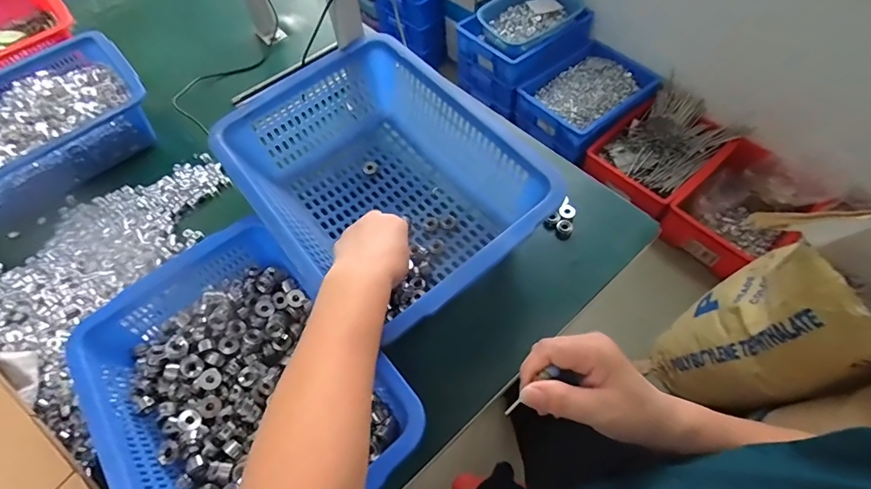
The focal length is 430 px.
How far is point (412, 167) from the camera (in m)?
0.459
